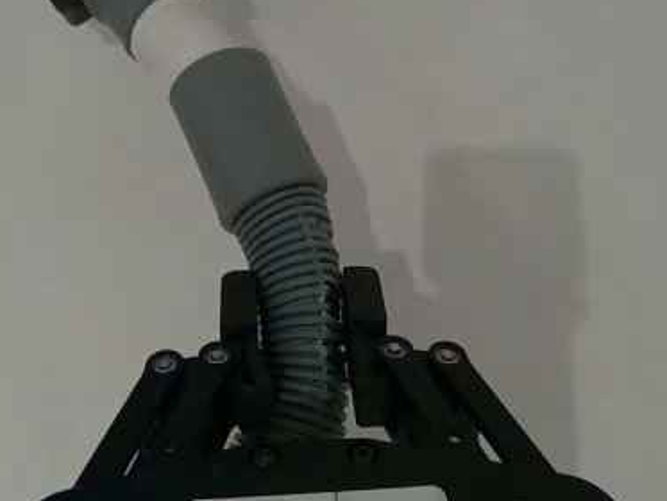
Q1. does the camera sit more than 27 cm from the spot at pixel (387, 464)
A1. no

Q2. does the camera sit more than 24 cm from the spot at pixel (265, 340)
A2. no

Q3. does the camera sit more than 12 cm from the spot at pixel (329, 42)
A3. yes

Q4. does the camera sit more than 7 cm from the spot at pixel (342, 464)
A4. yes

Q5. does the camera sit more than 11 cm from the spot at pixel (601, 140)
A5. yes

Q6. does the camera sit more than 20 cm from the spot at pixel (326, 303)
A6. no

